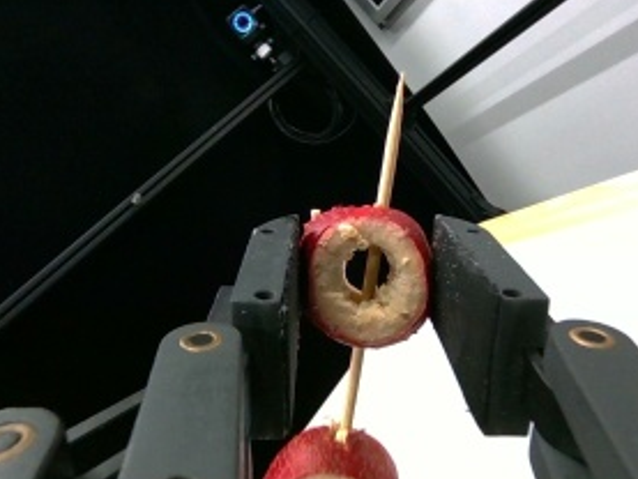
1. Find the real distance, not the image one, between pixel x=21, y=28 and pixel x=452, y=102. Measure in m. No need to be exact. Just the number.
1.3
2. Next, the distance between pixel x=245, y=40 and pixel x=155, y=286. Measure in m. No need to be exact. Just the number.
0.8
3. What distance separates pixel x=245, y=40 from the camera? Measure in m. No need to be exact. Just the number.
1.5
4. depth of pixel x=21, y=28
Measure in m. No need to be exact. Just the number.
1.2
